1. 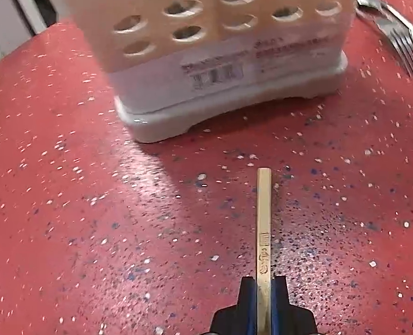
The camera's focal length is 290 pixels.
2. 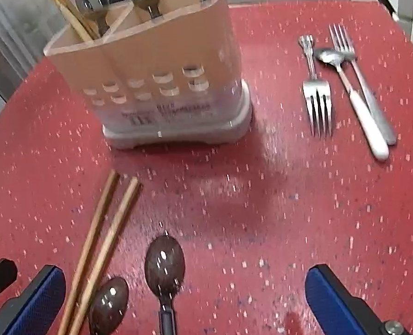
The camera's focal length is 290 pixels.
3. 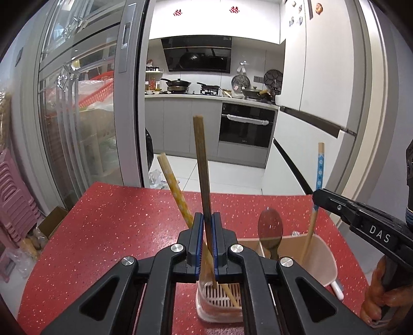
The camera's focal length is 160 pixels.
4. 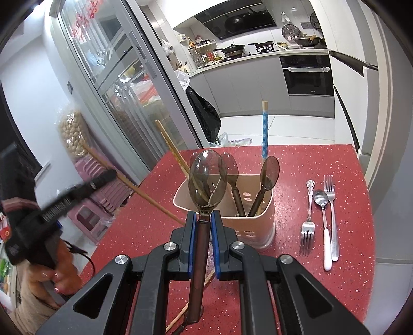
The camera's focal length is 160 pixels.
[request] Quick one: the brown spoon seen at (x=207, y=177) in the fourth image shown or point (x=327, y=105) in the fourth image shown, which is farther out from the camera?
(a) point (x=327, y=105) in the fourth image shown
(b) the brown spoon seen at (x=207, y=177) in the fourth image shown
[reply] (a) point (x=327, y=105) in the fourth image shown
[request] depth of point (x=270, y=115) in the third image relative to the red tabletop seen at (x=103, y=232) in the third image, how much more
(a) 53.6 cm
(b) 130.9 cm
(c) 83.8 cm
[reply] (b) 130.9 cm
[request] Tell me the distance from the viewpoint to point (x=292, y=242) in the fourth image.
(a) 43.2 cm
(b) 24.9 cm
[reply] (b) 24.9 cm
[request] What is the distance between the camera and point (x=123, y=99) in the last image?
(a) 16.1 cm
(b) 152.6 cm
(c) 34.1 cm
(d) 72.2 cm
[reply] (d) 72.2 cm
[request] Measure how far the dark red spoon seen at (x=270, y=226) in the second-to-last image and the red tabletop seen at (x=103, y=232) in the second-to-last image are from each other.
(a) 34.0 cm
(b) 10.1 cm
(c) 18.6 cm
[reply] (a) 34.0 cm
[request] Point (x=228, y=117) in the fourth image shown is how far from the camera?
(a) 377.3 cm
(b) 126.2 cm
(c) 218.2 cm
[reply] (c) 218.2 cm
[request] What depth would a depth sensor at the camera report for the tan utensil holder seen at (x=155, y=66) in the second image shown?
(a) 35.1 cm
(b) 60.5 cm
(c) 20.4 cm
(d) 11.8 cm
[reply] (c) 20.4 cm
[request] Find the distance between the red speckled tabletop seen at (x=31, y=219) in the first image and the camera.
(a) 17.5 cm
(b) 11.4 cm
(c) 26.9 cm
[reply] (a) 17.5 cm
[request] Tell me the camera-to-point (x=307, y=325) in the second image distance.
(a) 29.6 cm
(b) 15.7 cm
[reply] (b) 15.7 cm
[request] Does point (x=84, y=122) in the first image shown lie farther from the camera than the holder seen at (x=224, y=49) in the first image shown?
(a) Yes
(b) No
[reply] (a) Yes
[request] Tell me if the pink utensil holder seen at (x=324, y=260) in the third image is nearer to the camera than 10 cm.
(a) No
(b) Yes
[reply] (a) No
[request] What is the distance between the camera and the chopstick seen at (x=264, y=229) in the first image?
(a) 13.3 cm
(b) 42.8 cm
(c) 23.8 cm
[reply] (a) 13.3 cm
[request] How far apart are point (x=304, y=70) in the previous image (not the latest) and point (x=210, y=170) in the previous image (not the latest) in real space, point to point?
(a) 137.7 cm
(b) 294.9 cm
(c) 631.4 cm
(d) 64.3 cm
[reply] (a) 137.7 cm
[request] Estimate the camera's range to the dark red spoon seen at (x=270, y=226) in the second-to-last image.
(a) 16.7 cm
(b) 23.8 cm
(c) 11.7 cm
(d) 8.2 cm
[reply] (a) 16.7 cm
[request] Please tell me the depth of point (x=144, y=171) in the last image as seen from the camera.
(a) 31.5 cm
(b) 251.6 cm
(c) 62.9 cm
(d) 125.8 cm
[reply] (d) 125.8 cm
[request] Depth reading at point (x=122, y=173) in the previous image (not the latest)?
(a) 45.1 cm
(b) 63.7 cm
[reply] (a) 45.1 cm
